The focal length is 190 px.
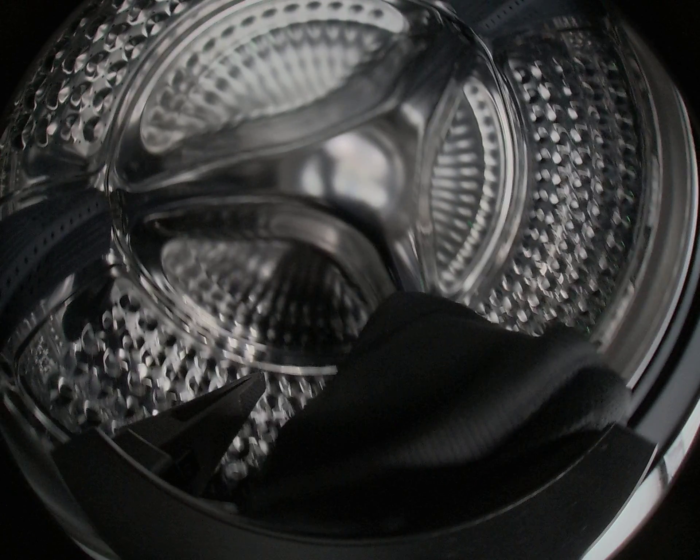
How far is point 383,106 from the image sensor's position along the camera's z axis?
0.111 m

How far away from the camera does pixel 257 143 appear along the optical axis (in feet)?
0.374

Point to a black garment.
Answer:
(444, 409)

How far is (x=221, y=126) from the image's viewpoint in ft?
0.340

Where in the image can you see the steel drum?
(554, 183)

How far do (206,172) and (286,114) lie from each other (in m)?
0.079

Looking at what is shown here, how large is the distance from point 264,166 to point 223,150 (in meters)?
0.039

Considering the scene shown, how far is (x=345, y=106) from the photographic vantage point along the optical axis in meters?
0.110

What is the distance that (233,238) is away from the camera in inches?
6.12

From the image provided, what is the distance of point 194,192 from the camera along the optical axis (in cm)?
12.6

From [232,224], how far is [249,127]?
8.3 centimetres

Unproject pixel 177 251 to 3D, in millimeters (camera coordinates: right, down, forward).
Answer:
(-169, -27, 144)

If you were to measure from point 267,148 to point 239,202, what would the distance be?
49mm

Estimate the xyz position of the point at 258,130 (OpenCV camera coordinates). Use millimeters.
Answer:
(-68, -111, 109)

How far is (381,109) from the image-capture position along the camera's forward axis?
112mm

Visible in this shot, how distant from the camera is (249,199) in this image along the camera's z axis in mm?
136
